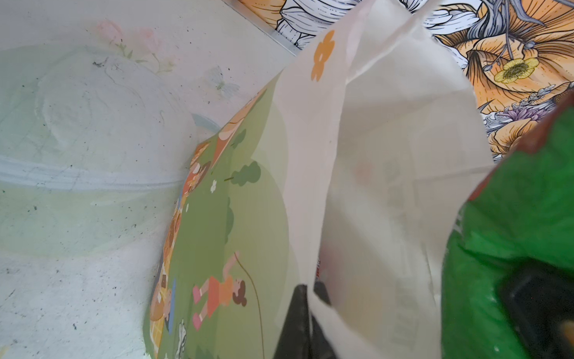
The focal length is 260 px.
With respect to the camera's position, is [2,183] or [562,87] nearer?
[2,183]

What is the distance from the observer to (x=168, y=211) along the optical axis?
0.977ft

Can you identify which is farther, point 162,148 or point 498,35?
point 498,35

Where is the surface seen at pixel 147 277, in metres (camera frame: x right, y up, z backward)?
(-0.134, -0.087, -0.279)

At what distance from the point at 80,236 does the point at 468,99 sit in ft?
1.107

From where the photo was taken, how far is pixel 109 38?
0.960ft

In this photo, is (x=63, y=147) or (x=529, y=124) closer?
(x=63, y=147)

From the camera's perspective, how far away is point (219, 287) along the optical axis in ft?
0.492

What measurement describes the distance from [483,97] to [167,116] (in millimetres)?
586

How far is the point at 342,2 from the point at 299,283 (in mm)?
423

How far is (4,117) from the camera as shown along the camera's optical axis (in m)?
0.239

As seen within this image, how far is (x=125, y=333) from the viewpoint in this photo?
0.263 metres

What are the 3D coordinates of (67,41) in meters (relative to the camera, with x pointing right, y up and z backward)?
(-0.218, 0.130, -0.271)

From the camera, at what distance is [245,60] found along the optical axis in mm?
390

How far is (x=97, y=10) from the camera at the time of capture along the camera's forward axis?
0.952 ft

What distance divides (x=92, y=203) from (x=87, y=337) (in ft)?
0.343

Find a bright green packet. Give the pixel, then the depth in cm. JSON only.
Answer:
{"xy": [573, 209], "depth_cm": 6.1}

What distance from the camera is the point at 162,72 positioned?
31.9cm
